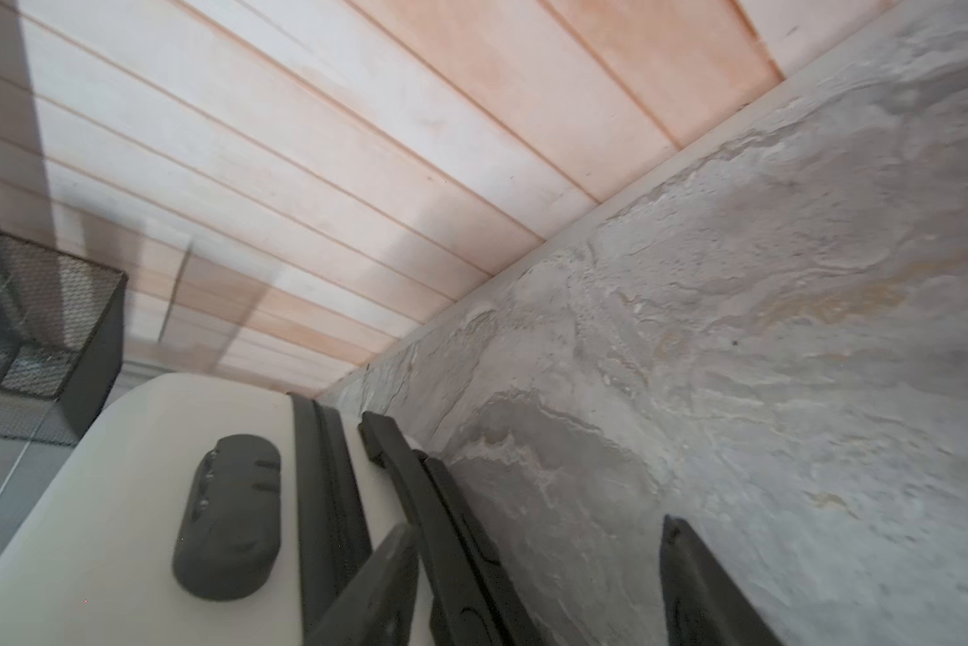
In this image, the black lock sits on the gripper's left.
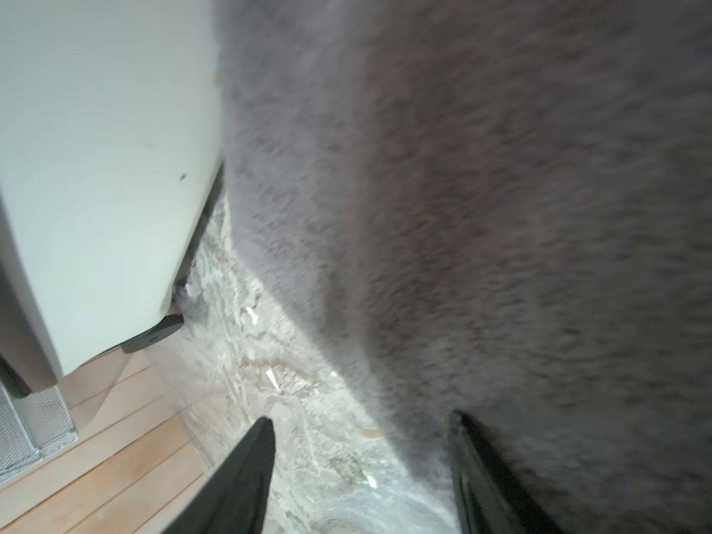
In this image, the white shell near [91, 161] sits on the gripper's left.
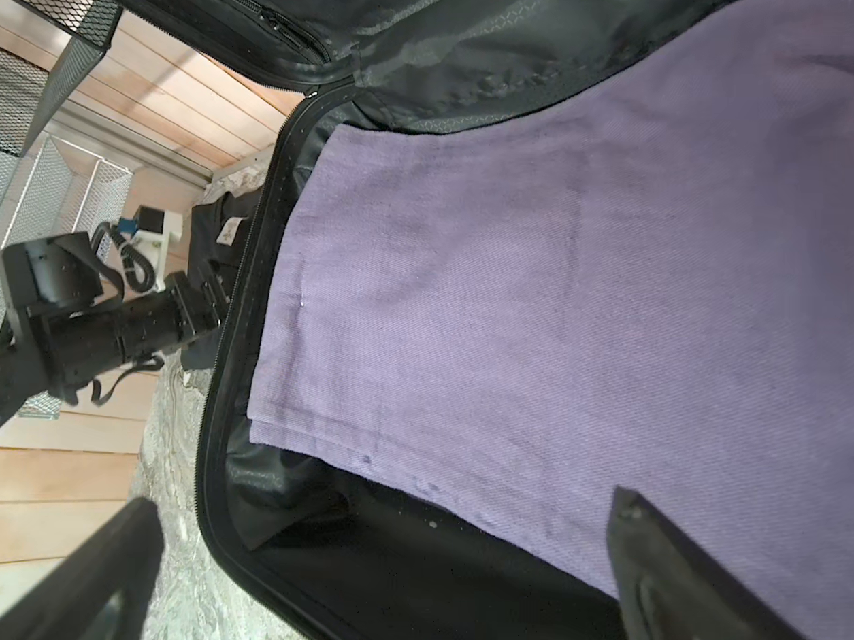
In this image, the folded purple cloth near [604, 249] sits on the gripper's right.
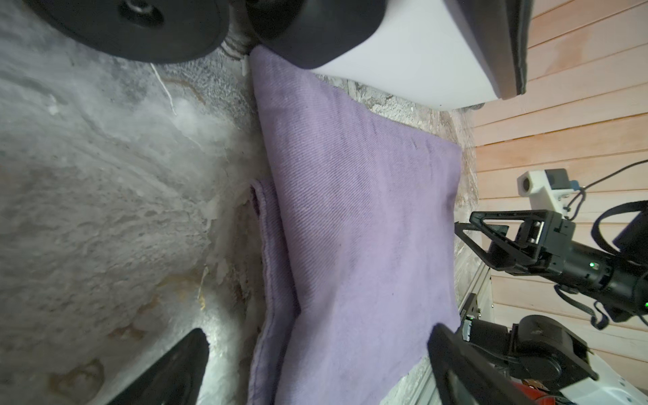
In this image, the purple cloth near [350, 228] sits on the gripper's right.
